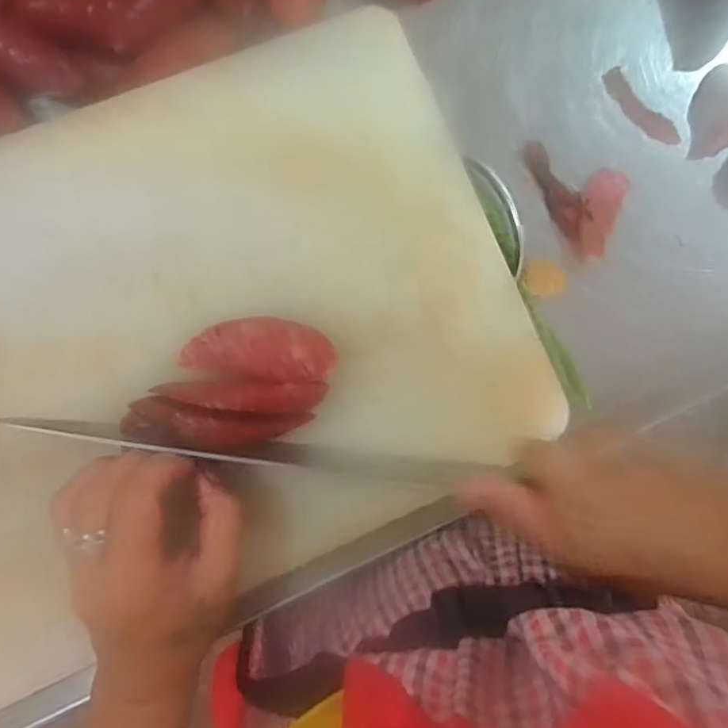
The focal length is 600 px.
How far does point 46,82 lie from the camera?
1.101ft

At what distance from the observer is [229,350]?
33.9 cm

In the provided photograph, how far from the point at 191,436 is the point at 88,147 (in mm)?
182

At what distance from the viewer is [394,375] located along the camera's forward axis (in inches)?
14.13

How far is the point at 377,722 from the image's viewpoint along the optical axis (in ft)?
0.75

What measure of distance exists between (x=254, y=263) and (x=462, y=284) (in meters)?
0.12

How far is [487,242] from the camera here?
0.37 meters

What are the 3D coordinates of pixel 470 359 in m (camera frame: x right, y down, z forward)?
(0.063, -0.005, 0.359)

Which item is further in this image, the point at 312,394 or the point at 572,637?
the point at 312,394

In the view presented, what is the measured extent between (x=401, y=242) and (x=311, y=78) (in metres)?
0.12

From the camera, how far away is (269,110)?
34.6 cm

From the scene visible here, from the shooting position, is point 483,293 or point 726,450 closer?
point 483,293

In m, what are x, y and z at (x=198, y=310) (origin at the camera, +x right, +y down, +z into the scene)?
(-0.096, -0.033, 0.348)

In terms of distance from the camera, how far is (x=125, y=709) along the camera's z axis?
0.982 ft

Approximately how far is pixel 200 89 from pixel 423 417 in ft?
0.78

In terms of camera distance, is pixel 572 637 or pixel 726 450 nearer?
pixel 572 637

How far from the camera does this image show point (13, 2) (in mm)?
324

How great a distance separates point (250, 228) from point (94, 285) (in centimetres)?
9.4

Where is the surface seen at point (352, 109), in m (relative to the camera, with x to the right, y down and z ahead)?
(-0.007, -0.156, 0.349)

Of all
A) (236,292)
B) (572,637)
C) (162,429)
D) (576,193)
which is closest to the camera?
(572,637)

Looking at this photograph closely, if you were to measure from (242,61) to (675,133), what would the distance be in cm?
29.4

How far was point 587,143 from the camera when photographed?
39.3 cm

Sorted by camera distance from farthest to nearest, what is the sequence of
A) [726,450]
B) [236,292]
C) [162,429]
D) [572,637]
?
[726,450], [236,292], [162,429], [572,637]
